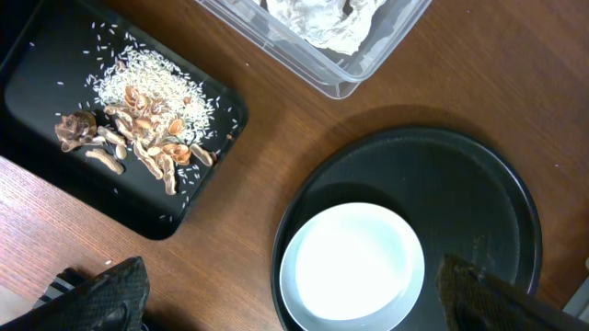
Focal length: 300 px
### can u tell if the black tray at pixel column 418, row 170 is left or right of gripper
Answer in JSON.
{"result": "right"}

